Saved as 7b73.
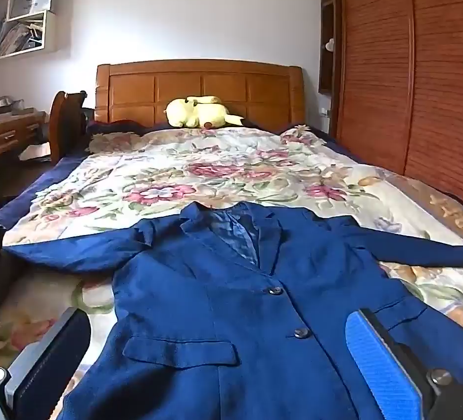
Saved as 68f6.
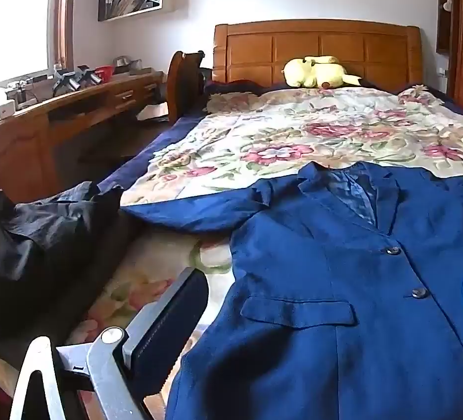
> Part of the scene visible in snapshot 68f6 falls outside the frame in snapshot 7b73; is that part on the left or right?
left
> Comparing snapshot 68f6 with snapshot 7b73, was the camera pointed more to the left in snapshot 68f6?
yes
